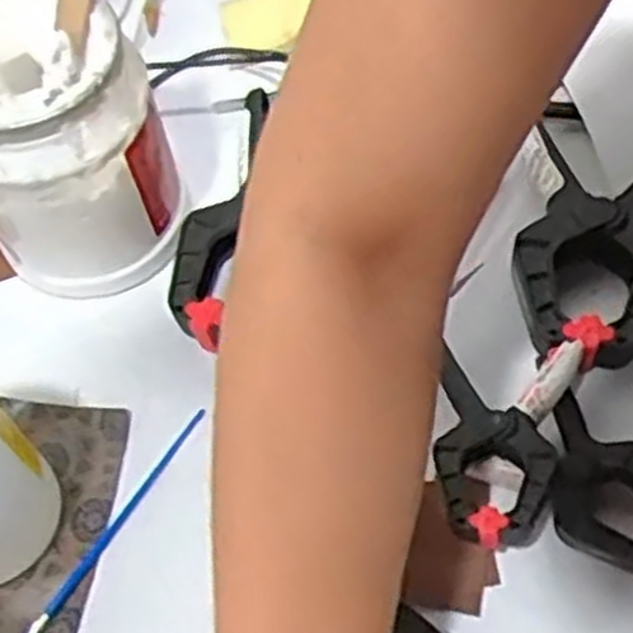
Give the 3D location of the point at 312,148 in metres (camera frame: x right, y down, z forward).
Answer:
(-0.001, -0.053, 0.294)

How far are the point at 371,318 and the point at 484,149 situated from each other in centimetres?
6.8

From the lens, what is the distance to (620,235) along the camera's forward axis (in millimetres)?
524

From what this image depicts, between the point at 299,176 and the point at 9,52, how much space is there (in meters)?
0.293

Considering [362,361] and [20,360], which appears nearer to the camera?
[362,361]

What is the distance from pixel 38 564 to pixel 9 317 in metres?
0.156

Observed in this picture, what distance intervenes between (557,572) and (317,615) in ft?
0.603

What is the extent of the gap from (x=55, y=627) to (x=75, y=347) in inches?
6.23

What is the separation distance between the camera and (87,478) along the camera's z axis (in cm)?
51.3

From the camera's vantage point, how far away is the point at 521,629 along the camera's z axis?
452 millimetres

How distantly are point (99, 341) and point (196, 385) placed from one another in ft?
0.217

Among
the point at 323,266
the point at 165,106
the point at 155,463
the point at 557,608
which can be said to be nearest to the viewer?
the point at 323,266

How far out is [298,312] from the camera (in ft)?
1.002

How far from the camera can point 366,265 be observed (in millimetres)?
302

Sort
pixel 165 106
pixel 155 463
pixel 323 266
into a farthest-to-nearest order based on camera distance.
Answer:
pixel 165 106 > pixel 155 463 > pixel 323 266

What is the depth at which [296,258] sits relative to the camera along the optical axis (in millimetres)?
302

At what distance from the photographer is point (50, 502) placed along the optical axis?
0.485m

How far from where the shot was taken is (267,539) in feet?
1.045

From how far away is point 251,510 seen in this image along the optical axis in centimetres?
31.8

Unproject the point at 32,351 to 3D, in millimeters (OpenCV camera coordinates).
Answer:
(-165, 20, 550)

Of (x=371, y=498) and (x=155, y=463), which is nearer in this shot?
(x=371, y=498)

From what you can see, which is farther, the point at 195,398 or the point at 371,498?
the point at 195,398

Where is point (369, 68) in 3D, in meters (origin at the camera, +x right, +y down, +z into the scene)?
(0.015, -0.070, 0.263)
